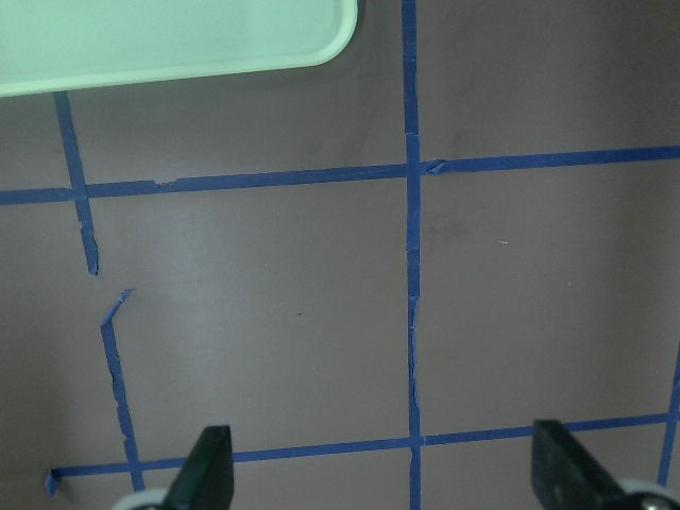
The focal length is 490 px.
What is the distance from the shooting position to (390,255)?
38.5 cm

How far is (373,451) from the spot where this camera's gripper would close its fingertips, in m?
0.300

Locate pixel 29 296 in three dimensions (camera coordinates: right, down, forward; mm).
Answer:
(-238, 31, 374)

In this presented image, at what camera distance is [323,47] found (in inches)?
13.11

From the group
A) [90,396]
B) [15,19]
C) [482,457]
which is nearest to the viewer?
[15,19]

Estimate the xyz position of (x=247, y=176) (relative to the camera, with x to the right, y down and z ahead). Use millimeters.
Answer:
(-69, -58, 359)

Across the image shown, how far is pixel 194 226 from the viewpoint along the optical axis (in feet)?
1.206

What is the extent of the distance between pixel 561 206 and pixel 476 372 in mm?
153

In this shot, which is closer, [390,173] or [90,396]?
[390,173]

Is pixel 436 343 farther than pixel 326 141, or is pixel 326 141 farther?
pixel 436 343

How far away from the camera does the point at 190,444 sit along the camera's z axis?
42.2cm

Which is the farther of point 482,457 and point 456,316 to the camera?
point 482,457

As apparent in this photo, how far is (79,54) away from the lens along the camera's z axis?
327 millimetres

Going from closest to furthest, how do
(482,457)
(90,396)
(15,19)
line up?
(15,19) < (90,396) < (482,457)

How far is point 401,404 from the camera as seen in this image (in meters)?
0.425

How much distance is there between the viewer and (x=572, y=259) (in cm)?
39.6

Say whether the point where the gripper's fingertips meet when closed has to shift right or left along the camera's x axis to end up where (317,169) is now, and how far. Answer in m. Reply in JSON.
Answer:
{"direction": "left", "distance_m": 0.030}

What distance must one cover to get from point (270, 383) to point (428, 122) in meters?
0.242

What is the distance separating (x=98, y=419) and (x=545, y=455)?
0.385 m

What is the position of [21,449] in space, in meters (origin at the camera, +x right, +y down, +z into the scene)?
(-0.269, 0.163, 0.413)

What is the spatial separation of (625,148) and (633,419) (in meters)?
0.247

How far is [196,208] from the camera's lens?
1.193 feet

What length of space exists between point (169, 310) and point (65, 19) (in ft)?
0.698

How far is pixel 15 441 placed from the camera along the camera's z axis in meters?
0.410

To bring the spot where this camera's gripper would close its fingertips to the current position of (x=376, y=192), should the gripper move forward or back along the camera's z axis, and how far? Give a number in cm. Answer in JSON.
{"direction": "forward", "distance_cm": 20.9}

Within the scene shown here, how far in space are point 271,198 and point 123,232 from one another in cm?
11.2

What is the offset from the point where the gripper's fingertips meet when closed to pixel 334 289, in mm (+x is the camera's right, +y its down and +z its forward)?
(-18, -32, 229)
